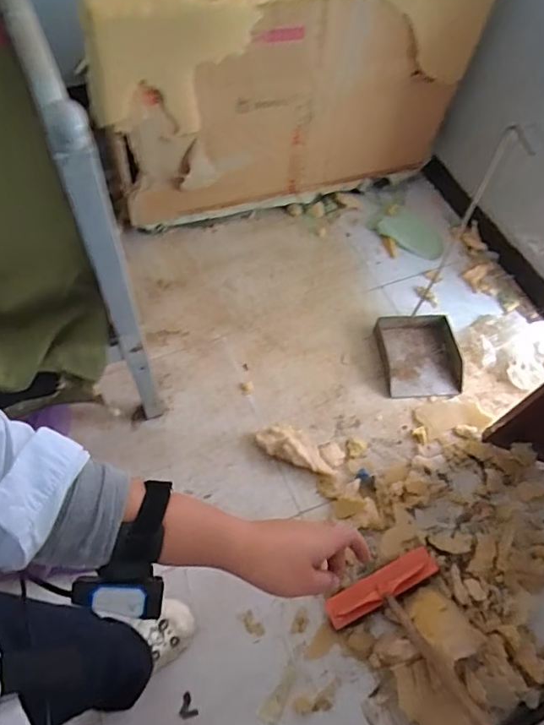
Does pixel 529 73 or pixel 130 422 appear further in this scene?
pixel 529 73

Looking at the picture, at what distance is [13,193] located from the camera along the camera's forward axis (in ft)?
3.84

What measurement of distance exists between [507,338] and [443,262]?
328 millimetres

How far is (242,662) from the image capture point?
1.10 metres

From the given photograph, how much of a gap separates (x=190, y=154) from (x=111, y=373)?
0.67 m

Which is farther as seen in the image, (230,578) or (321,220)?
(321,220)

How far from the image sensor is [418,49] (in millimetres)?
1426

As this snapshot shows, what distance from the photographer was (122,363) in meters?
1.40

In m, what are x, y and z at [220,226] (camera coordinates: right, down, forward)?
(-0.178, -0.462, 1.658)

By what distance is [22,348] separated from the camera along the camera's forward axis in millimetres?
995

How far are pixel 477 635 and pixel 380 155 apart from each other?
1.42 m

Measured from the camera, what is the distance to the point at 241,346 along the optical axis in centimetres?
147.4

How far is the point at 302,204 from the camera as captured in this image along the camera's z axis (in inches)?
67.09

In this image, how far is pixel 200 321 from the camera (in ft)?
4.89

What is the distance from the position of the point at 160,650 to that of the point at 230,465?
1.464ft

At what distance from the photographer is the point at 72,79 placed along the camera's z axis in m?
1.22

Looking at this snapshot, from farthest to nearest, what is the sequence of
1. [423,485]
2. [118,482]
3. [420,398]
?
[420,398] → [423,485] → [118,482]

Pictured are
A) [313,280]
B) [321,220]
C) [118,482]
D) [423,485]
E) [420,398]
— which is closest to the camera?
[118,482]

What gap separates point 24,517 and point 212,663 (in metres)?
0.97

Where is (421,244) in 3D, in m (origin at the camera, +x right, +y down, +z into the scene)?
(0.513, -0.407, 1.704)

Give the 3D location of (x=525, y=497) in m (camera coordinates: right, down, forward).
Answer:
(0.658, 0.349, 1.311)

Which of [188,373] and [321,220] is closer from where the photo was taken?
[188,373]

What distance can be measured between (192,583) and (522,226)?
4.623 ft
